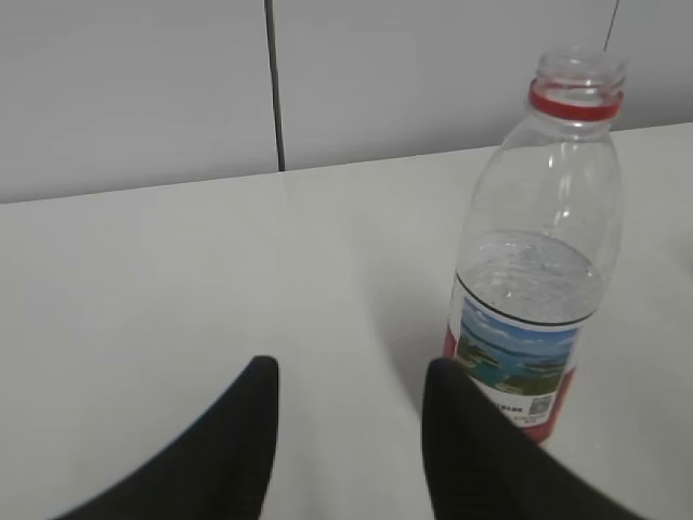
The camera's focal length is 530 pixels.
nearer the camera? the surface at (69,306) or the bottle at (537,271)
The bottle at (537,271)
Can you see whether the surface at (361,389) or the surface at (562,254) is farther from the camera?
The surface at (361,389)
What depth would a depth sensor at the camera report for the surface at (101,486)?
0.281 metres
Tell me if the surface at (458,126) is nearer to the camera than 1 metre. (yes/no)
Yes
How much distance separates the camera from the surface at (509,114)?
0.620 metres
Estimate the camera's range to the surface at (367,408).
0.321 metres
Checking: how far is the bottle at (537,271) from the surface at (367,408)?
0.155 metres
